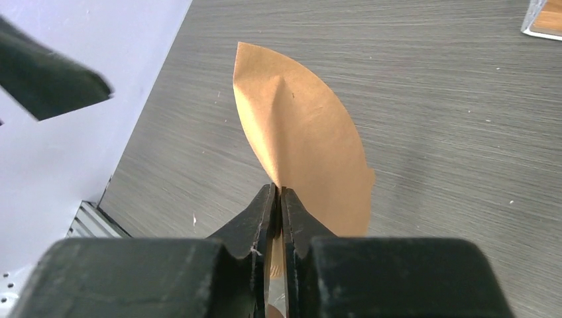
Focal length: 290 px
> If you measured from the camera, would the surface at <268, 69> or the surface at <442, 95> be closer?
The surface at <268, 69>
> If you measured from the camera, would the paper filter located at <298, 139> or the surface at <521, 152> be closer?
The paper filter located at <298, 139>
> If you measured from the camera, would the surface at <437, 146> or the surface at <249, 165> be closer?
The surface at <437, 146>
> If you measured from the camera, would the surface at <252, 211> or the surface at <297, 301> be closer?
The surface at <297, 301>
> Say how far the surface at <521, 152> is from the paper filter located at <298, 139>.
Roughly 28.6 cm
